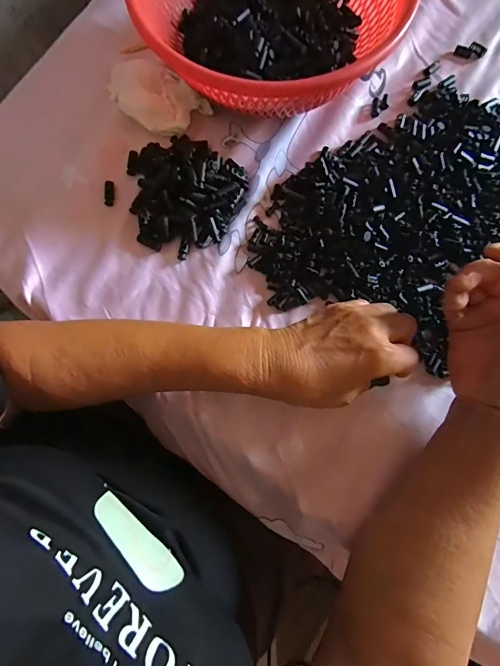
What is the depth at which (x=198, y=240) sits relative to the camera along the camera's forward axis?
38.2cm

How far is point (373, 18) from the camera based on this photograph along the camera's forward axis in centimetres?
38.5

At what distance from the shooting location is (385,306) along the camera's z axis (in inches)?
12.77

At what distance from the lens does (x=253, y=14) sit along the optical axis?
370mm

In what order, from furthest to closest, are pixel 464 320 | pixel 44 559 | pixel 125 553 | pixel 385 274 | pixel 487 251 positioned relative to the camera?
pixel 385 274 → pixel 464 320 → pixel 487 251 → pixel 125 553 → pixel 44 559

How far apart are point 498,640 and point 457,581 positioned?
105 millimetres

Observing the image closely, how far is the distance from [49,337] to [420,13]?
0.525 m

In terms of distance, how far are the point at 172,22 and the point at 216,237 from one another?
239mm

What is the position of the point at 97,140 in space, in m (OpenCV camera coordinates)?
(-0.160, -0.203, 0.403)

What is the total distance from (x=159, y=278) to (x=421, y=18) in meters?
0.418

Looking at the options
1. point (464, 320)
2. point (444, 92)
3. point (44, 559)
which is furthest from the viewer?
point (444, 92)

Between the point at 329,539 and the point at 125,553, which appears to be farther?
the point at 329,539

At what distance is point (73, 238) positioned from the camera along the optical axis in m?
0.387

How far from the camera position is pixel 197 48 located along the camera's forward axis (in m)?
0.378

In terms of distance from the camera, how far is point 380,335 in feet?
0.925

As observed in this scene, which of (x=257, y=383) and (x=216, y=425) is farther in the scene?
(x=216, y=425)

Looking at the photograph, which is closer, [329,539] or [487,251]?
[487,251]

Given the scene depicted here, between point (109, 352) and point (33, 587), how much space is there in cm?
14.5

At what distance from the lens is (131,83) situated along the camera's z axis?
404 mm

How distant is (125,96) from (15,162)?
135mm

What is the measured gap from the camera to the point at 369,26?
1.278 feet

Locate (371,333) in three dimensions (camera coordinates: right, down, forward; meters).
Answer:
(0.089, 0.000, 0.280)

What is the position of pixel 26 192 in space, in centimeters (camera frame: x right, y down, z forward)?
(-23.0, -14.5, 39.4)
